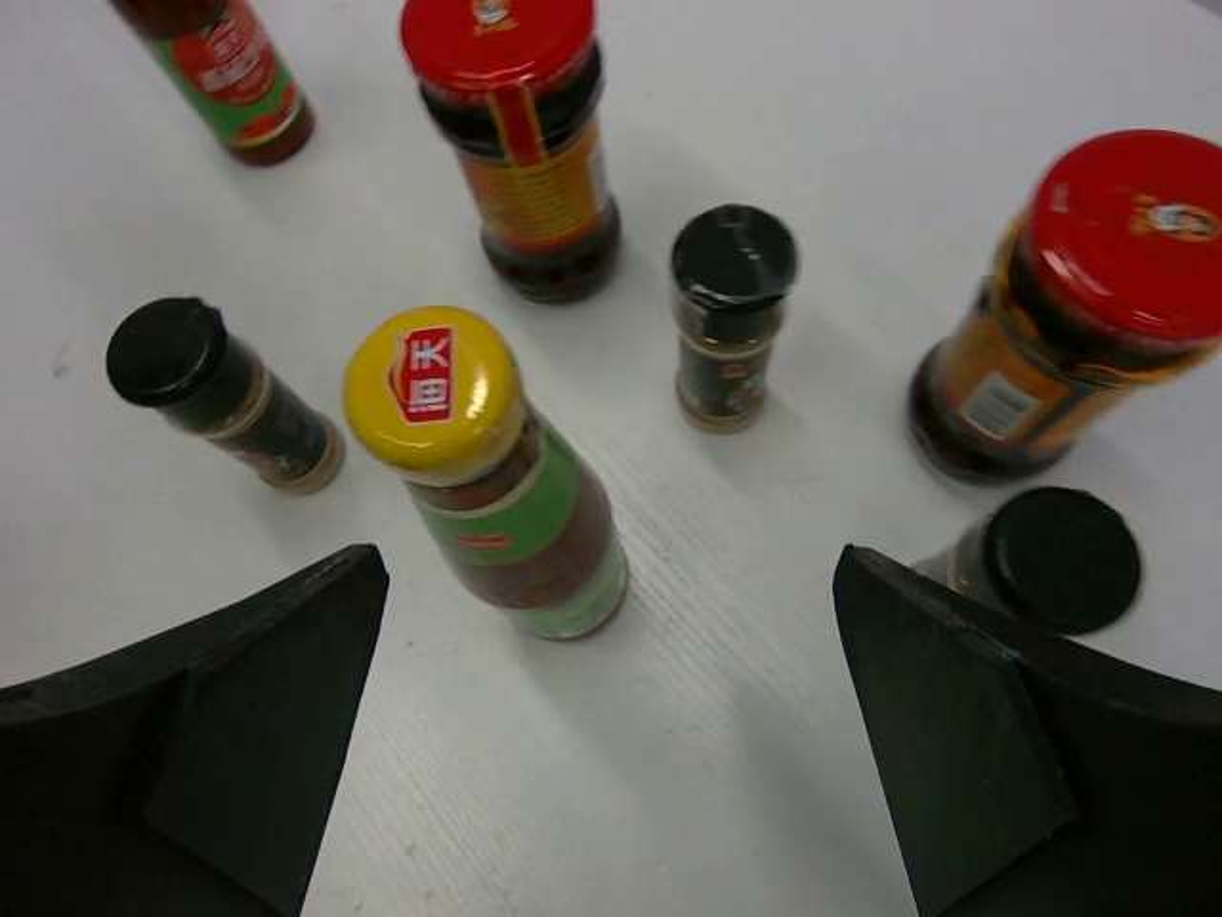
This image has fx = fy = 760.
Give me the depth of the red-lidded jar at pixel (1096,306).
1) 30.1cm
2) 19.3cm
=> 2)
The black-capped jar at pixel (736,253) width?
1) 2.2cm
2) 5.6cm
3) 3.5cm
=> 3)
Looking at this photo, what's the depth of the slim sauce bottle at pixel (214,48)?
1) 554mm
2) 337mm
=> 2)
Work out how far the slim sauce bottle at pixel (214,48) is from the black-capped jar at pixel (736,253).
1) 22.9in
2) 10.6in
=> 2)
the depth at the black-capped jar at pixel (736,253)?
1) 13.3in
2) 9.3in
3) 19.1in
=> 2)
